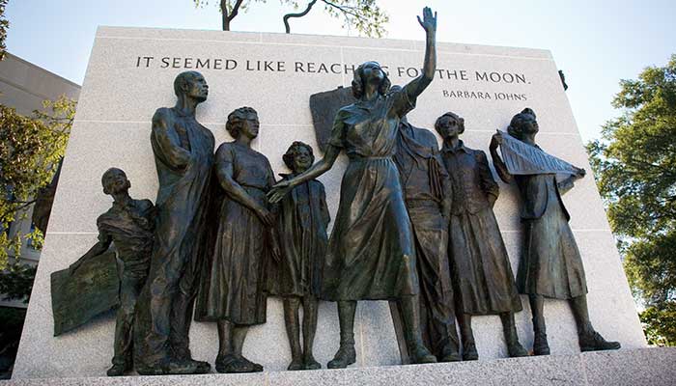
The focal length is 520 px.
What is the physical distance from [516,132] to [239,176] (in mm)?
3583

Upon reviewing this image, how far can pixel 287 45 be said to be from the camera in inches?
288

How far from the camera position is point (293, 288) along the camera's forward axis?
4945 millimetres

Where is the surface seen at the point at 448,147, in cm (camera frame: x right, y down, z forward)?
(129, -53, 609)

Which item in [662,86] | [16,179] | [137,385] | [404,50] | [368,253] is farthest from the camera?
[662,86]

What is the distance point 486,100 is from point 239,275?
4.24m

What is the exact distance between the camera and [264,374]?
12.3ft

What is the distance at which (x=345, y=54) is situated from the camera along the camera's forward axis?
733cm

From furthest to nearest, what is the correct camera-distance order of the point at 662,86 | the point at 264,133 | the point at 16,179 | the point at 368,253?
the point at 662,86 > the point at 16,179 > the point at 264,133 > the point at 368,253

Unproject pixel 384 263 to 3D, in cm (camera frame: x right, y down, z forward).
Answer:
(41, 62, 452)

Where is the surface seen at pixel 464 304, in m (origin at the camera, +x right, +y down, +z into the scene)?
(1.27, 1.12, 5.26)

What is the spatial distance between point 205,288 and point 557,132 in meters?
5.06

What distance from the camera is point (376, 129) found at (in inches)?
194

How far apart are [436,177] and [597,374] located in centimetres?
236

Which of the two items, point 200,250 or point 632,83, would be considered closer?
point 200,250

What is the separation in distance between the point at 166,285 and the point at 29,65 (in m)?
21.1

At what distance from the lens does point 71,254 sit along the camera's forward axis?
5434mm

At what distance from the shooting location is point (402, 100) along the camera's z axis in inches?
191

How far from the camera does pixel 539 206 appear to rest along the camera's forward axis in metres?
5.85

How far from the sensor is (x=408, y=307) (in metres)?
4.33

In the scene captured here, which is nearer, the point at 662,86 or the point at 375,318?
the point at 375,318

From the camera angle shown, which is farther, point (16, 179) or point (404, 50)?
point (16, 179)

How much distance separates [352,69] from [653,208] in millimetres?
15395
